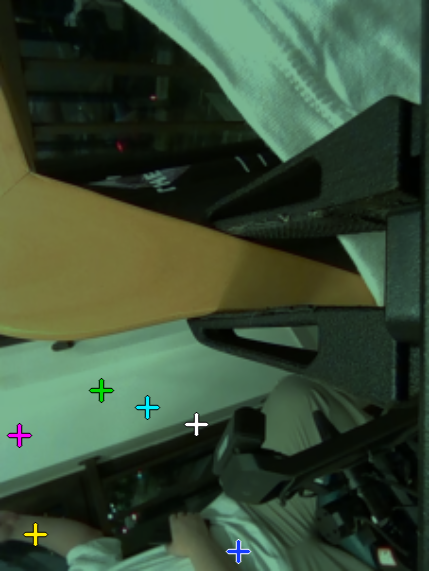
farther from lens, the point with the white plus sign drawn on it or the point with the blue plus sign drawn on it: point with the white plus sign drawn on it
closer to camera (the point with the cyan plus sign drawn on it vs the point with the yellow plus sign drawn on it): point with the yellow plus sign drawn on it
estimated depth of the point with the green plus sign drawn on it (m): 1.5
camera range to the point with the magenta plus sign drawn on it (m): 1.4
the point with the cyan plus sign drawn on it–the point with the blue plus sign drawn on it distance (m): 0.7
